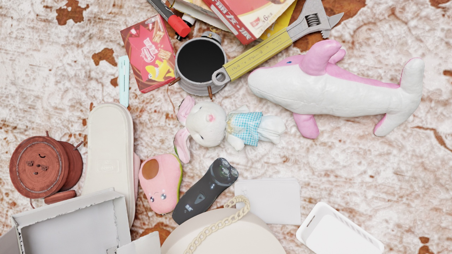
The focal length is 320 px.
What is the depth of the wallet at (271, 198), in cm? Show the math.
Edges: (234, 195), (299, 195)
Real size ≈ 11.6 cm
Apparent size = 299 − 234 = 65 px
Distance = focal length × real size / apparent size = 320 × 11.6 / 65 = 57.1 cm
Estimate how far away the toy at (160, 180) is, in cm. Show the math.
Edges: (162, 154), (161, 215)
Real size ≈ 11.3 cm
Apparent size = √((162 − 161)² + (215 − 154)²) = 61 px
Distance = focal length × real size / apparent size = 320 × 11.3 / 61 = 59.3 cm
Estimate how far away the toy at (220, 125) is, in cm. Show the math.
Edges: (177, 113), (283, 132)
Real size ≈ 18.5 cm
Apparent size = √((283 − 177)² + (132 − 113)²) = 108 px
Distance = focal length × real size / apparent size = 320 × 18.5 / 108 = 54.8 cm
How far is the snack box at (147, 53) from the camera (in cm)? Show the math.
Edges: (140, 22), (162, 86)
Real size ≈ 13.3 cm
Apparent size = √((162 − 140)² + (86 − 22)²) = 68 px
Distance = focal length × real size / apparent size = 320 × 13.3 / 68 = 62.6 cm
